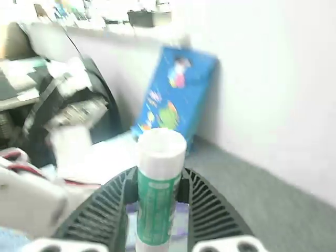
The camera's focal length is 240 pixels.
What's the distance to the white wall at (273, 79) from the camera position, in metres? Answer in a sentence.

From where the picture was taken, the white wall at (273, 79) is about 0.464 m away.

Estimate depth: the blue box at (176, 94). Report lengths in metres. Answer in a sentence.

In camera coordinates, the blue box at (176, 94) has a depth of 0.609 m.

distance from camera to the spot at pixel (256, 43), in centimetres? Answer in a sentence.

Looking through the camera, the spot at pixel (256, 43) is about 46.8 cm away.

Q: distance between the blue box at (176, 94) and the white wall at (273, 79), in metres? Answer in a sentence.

The segment joining the blue box at (176, 94) and the white wall at (273, 79) has a length of 0.236 m.

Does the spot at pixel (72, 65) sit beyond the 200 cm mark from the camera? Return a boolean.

False

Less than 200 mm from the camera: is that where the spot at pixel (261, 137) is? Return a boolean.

False

